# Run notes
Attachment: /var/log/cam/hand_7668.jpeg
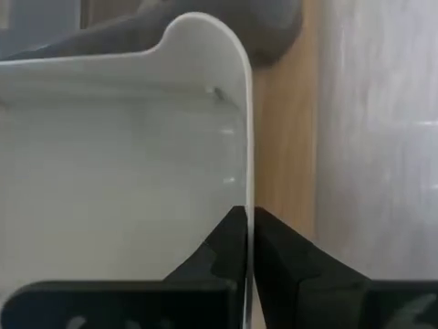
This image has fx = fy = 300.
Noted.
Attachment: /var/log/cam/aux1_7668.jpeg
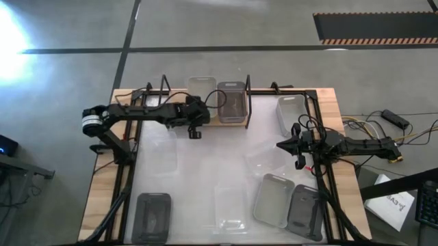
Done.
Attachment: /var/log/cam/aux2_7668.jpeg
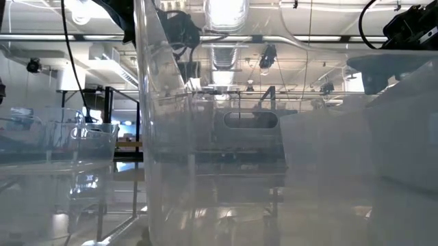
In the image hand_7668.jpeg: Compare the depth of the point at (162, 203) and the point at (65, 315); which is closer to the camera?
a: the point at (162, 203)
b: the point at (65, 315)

b: the point at (65, 315)

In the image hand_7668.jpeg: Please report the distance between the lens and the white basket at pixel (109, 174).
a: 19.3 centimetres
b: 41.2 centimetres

a: 19.3 centimetres

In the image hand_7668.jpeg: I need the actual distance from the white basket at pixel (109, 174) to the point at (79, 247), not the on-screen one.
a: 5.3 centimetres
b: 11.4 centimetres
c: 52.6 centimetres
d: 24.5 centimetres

a: 5.3 centimetres

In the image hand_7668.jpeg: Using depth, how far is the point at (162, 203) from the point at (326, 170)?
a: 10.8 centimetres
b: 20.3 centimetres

a: 10.8 centimetres

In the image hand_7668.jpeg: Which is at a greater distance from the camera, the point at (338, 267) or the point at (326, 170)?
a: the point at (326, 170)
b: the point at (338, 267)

a: the point at (326, 170)

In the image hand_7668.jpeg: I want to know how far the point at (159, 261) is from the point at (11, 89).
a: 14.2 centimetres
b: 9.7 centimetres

a: 14.2 centimetres

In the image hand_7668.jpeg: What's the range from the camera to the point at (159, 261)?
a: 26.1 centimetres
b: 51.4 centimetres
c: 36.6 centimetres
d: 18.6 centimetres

d: 18.6 centimetres

